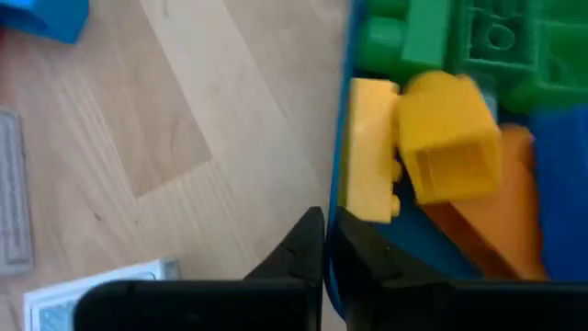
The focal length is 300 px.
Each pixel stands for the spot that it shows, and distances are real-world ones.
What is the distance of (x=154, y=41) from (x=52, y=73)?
6.5 centimetres

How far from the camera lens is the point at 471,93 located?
129 millimetres

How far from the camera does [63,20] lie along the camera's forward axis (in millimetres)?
168

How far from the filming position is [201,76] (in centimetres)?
17.8

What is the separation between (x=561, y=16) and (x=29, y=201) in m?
0.30

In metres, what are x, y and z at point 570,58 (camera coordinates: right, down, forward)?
(0.136, -0.054, 0.146)

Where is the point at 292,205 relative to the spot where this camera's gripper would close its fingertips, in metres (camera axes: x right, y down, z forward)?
(-0.012, 0.002, 0.052)

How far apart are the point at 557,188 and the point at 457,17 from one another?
0.311 feet

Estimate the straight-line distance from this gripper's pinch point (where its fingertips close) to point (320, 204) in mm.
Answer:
52

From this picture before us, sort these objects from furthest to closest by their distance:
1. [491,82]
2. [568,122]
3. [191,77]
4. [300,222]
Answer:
[191,77] → [491,82] → [568,122] → [300,222]

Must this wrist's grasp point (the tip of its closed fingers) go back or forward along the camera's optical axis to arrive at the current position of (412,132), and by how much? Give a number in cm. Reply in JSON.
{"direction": "forward", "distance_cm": 2.1}

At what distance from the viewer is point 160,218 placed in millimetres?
162

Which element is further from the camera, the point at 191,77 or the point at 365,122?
the point at 191,77

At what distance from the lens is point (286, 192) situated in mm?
163

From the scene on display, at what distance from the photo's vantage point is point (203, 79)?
0.18m

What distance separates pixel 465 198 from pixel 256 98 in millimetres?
119

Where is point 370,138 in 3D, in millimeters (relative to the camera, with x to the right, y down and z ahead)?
(36, -14, 141)

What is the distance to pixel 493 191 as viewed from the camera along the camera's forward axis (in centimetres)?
12.6

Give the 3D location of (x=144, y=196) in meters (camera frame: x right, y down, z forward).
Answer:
(-0.084, 0.016, 0.165)

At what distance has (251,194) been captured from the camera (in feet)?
0.54

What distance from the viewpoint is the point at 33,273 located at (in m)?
0.16

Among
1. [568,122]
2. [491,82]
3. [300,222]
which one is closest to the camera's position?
[300,222]

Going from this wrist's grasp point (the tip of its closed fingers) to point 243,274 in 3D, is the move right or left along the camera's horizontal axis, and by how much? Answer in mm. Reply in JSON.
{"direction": "left", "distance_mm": 38}

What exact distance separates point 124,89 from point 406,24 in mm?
164

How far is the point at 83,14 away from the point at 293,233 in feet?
0.64

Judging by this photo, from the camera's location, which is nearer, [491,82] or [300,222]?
[300,222]
